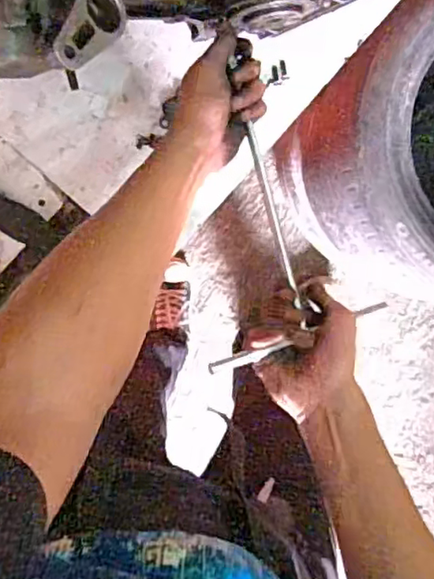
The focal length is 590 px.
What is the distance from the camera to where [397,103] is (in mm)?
807

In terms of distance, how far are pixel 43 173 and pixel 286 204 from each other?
77.1 centimetres

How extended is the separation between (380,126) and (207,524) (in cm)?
56.8

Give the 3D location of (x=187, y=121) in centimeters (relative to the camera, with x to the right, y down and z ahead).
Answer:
(-2.5, -14.4, 48.2)

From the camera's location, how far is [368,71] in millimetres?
806

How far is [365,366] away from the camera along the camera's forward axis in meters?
1.479

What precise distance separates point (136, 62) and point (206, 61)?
204mm

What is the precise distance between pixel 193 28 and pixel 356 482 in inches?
19.10

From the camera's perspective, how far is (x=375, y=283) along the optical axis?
1380 mm

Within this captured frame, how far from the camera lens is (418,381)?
1473 mm

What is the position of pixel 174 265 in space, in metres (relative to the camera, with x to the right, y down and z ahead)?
(-0.093, -0.065, 1.339)

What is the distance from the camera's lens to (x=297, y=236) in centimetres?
137.7

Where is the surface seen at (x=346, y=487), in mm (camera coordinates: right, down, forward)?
(105, 154, 504)

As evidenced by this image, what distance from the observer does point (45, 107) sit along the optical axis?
2.169ft

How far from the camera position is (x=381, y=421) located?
150.2cm

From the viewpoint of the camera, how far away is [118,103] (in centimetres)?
67.1

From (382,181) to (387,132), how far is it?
71mm
